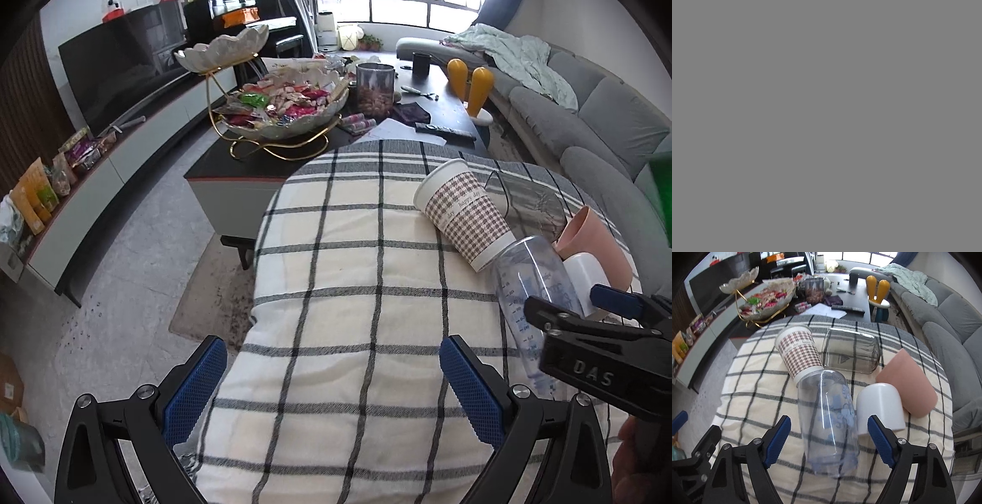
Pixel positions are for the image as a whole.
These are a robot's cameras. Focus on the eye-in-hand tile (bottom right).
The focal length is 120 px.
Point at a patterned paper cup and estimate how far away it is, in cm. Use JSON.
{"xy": [800, 353], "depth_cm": 16.7}
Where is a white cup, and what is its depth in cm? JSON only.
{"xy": [880, 407], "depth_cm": 12.7}
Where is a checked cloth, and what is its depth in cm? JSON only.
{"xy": [759, 399], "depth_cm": 19.2}
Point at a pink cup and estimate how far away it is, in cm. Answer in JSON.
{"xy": [908, 386], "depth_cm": 14.2}
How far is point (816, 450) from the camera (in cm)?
11.0
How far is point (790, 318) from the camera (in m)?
0.30
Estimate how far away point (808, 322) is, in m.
0.29
